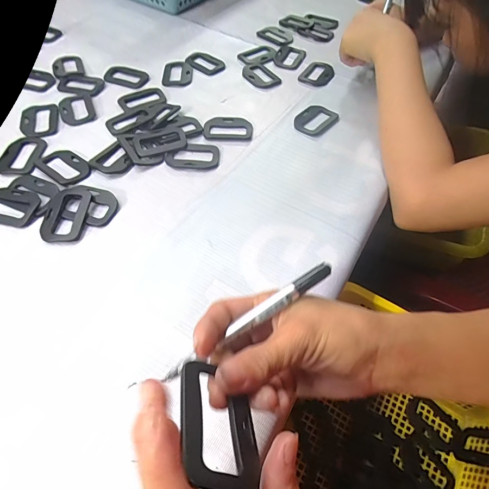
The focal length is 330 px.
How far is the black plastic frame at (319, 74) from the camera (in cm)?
49.9
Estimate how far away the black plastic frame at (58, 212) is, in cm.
32.9
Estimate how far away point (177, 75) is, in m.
0.484
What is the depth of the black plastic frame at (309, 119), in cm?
43.6
